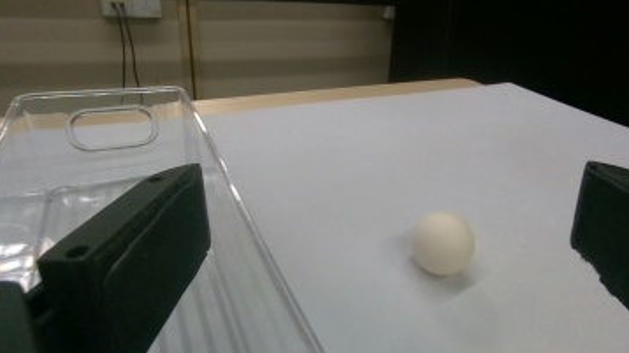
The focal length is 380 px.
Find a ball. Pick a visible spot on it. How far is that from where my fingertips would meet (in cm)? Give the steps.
Where the fingertips would meet: at (386, 174), depth ≈ 11.2 cm
Ball: at (443, 243), depth ≈ 22.4 cm
Ahead = object depth - fingertip depth = 22.4 - 11.2 = 11.2 cm
Right of the fingertips ≈ 4.5 cm
Down from the fingertips ≈ 4.7 cm
Total distance = √(ahead² + right² + down²) = √(11.2² + 4.5² + 4.7²) = 13.0 cm
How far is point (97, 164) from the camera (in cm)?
28.1
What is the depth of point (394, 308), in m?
0.214
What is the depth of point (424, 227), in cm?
23.1
